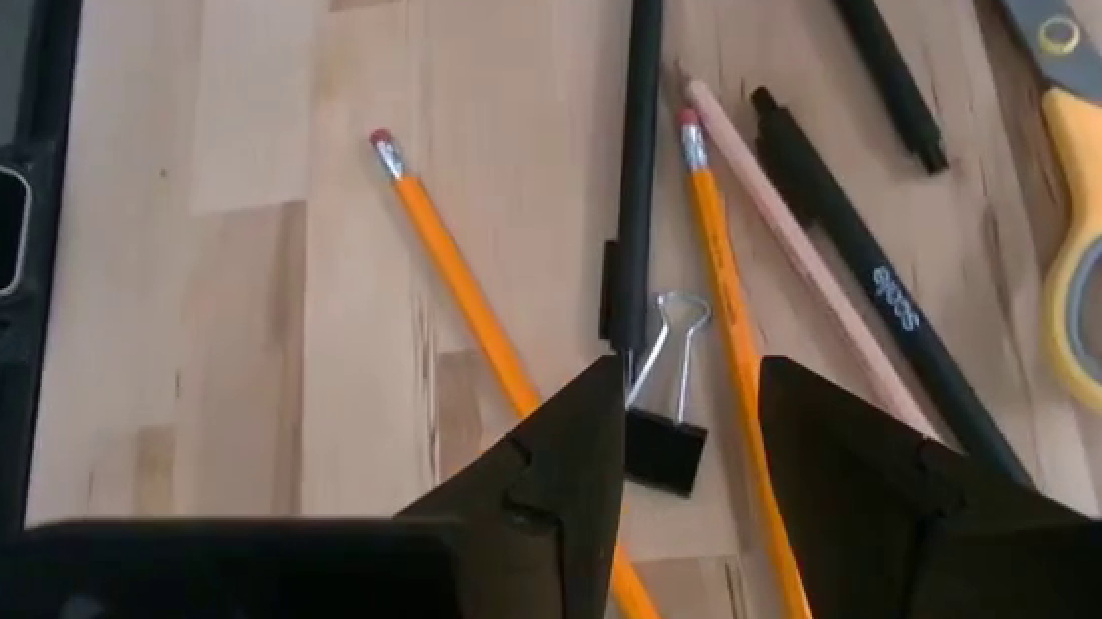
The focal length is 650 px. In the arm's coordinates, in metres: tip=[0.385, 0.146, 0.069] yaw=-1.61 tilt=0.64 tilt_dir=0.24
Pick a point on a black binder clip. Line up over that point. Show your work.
Black binder clip: pixel (666, 431)
Where the gripper would land: (730, 404)
Offset right in the image ~ -0.017 m
Offset up in the image ~ -0.008 m
Image right, in the arm's axes = (cos(yaw), sin(yaw)) = (cos(-1.61), sin(-1.61)) = (-0.039, -0.999)
Image up, in the arm's axes = (-sin(yaw), cos(yaw)) = (0.999, -0.039)
Move = offset right * image right + offset up * image up = -0.017 * (-0.039, -0.999) + (-0.008) * (0.999, -0.039) = (-0.007, 0.017) m
Goal = tip + move = (0.385, 0.146) + (-0.007, 0.017) = (0.378, 0.163) m
Distance to move = sqrt((-0.007)**2 + 0.017**2) = 0.018 m
Lined up before moving (within 0.02 m)? 0.018 < 0.02, so yes
